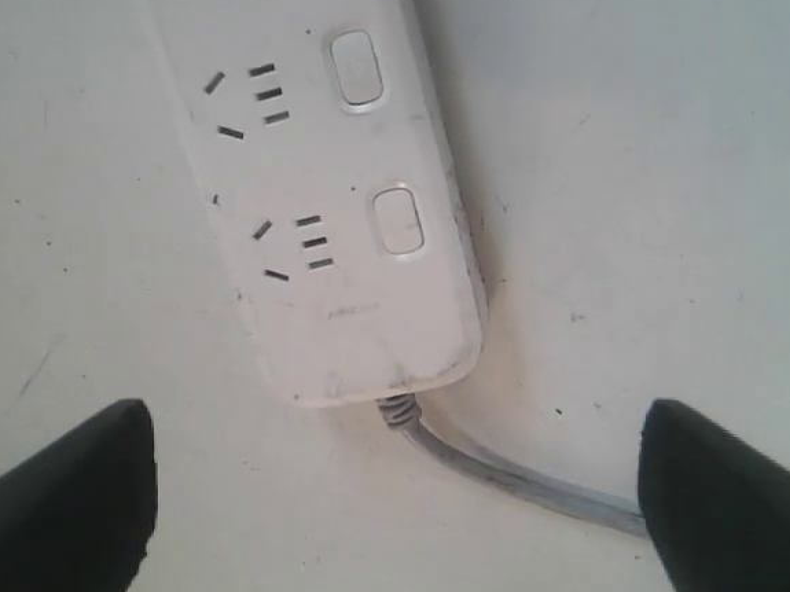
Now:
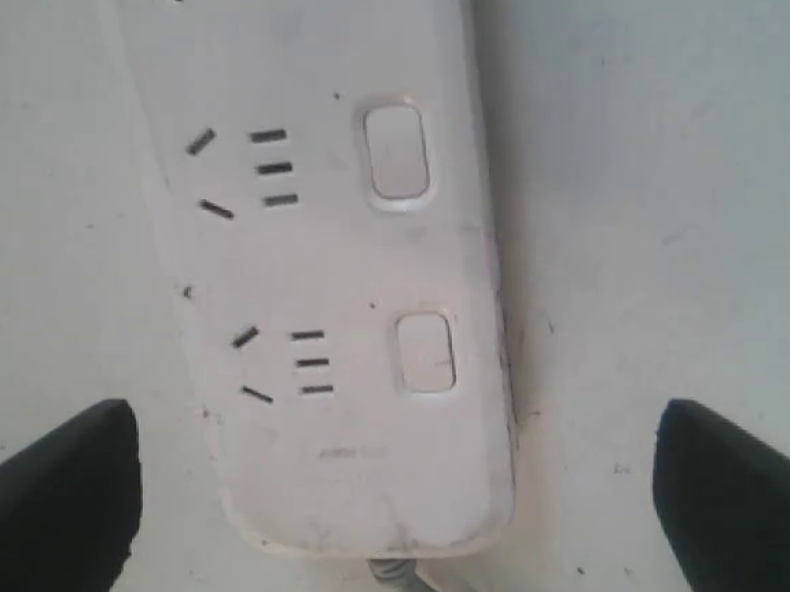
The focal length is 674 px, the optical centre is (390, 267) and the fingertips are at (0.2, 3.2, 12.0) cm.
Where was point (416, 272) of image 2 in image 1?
[383, 158]
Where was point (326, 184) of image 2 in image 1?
[308, 100]
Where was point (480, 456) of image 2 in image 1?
[449, 298]
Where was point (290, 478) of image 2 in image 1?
[309, 339]
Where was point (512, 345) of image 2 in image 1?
[473, 225]
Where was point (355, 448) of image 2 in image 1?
[354, 307]
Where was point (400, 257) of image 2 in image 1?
[369, 148]
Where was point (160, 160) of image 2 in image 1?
[184, 100]
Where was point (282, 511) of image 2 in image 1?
[306, 368]
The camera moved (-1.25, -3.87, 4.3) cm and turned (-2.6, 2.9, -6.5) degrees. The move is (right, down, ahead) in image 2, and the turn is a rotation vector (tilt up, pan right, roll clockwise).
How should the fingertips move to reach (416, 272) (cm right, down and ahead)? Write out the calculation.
Same point in image 1: (383, 158)
Lens distortion: small
With the camera's turn undone = (383, 158) rotated by (2.6, -2.9, 6.5) degrees = (363, 124)
Shift in y = 124 - 272 = -148 px
Pixels from centre = 124 - 267 = -143 px
Depth = (focal length * move down - pixels from centre * move ahead) / shift = (674 * (-3.87) - (-143) * 4.3) / (-148) = (-2608.38 - (-614.9)) / (-148) = -1993.48 / (-148) = 13.5 cm
Right of the camera = (x - centre x) * depth / focal length = (416 - 390) * 13.5 / 674 = 0.5 cm
Down from the camera = (y - centre y) * depth / focal length = (272 - 267) * 13.5 / 674 = 0.1 cm
Offset = (right, down, depth) - fingertips = (0.5, 0.1, 13.5) - (0.2, 3.2, 12.0) = (0.3, -3.1, 1.5) cm
If I closed now, would that point be between the fingertips? no
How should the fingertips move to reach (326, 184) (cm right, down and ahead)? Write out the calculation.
Same point in image 1: (308, 100)
Lens distortion: small
With the camera's turn undone = (308, 100) rotated by (2.6, -2.9, 6.5) degrees = (294, 56)
Shift in y = 56 - 184 = -128 px
Pixels from centre = 56 - 267 = -211 px
Depth = (focal length * move down - pixels from centre * move ahead) / shift = (674 * (-3.87) - (-211) * 4.3) / (-128) = (-2608.38 - (-907.3)) / (-128) = -1701.08 / (-128) = 13.3 cm
Right of the camera = (x - centre x) * depth / focal length = (326 - 390) * 13.3 / 674 = -1.3 cm
Down from the camera = (y - centre y) * depth / focal length = (184 - 267) * 13.3 / 674 = -1.6 cm
Offset = (right, down, depth) - fingertips = (-1.3, -1.6, 13.3) - (0.2, 3.2, 12.0) = (-1.5, -4.8, 1.3) cm
If I closed now, would that point be between the fingertips? no
